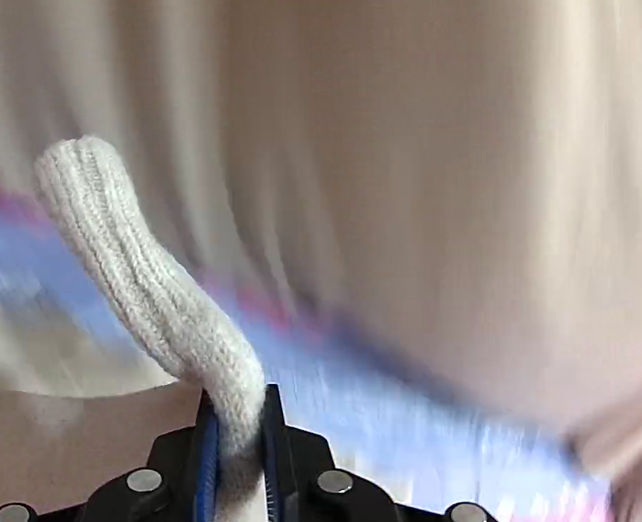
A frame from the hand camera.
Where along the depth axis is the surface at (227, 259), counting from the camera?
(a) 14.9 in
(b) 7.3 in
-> (a)
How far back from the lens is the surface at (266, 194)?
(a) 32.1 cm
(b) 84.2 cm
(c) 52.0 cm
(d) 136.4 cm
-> (a)
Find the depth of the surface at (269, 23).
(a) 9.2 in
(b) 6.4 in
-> (a)
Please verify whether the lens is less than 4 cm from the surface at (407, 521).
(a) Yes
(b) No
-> (b)
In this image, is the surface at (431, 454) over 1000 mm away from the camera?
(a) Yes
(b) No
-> (b)
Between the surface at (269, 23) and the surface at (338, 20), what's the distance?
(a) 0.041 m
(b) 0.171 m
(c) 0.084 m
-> (a)
